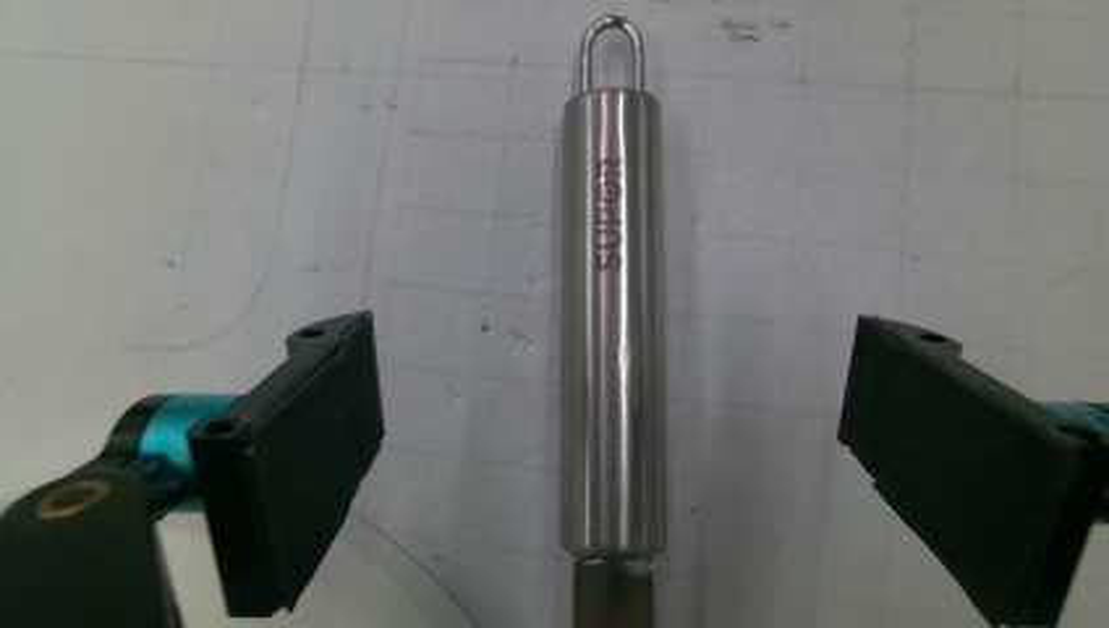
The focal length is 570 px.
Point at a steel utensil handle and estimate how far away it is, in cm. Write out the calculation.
Location: (608, 325)
Opposite edges: (566, 286), (660, 286)
Size in pixels = 660 - 566 = 94 px
Actual size ~ 2.1 cm
Distance from the camera = focal length * actual size / size in pixels = 570 * 2.1 / 94 = 12.7 cm
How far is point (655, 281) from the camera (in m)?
0.124
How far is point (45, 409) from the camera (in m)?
0.146
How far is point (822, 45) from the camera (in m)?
0.137
